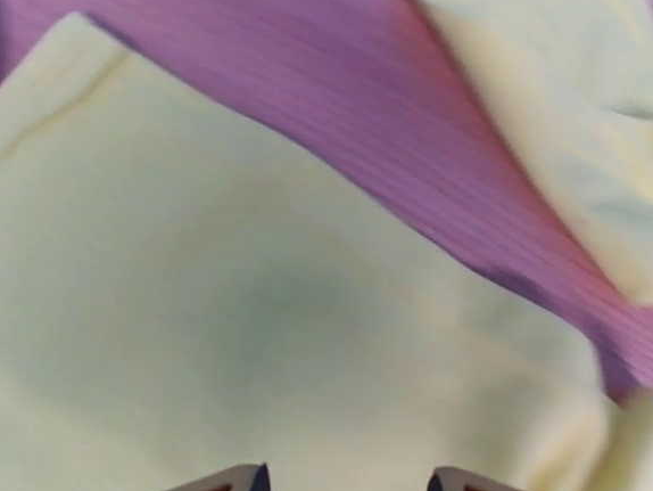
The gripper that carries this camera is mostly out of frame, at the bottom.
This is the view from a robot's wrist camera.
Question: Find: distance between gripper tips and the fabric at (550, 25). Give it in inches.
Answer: 9.3 in.

